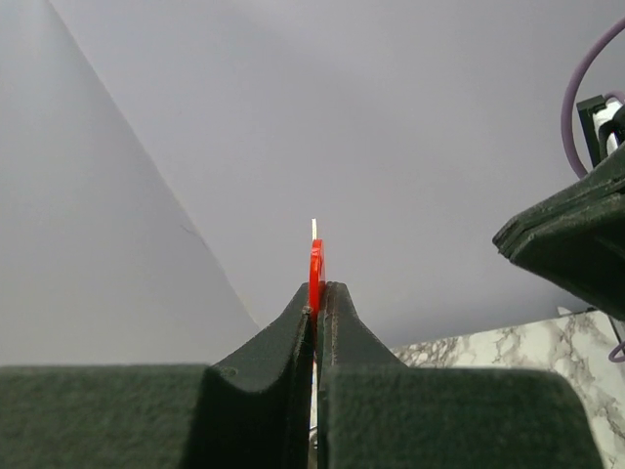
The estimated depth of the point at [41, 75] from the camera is 76.5 cm.
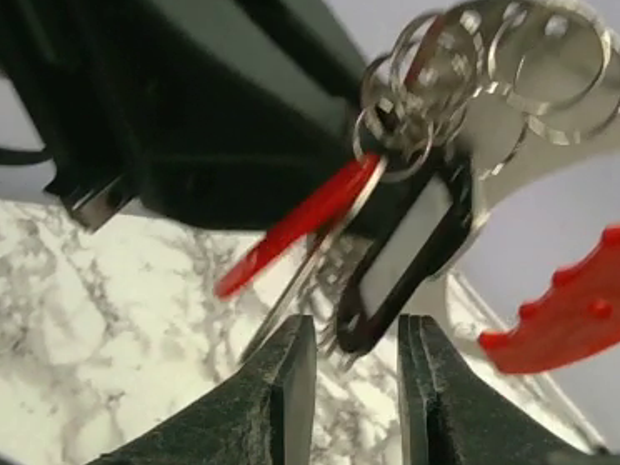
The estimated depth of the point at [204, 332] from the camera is 66.1 cm.
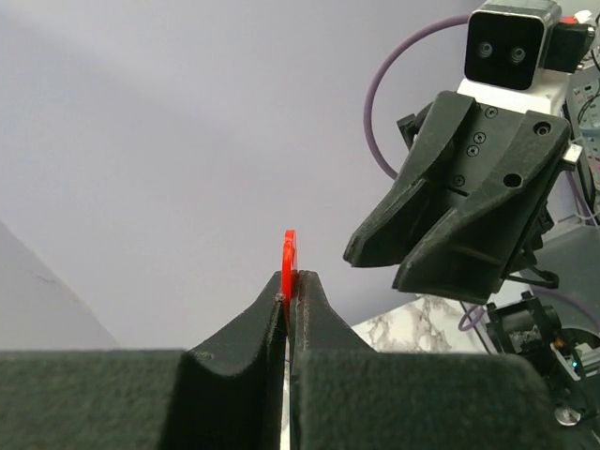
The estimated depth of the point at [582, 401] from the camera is 51.8 cm.
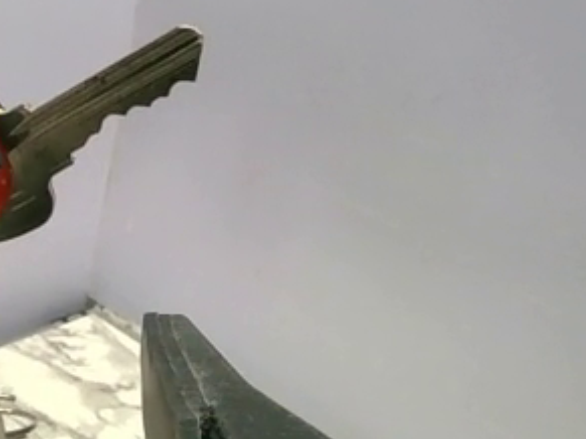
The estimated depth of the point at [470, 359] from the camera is 77.5 cm.
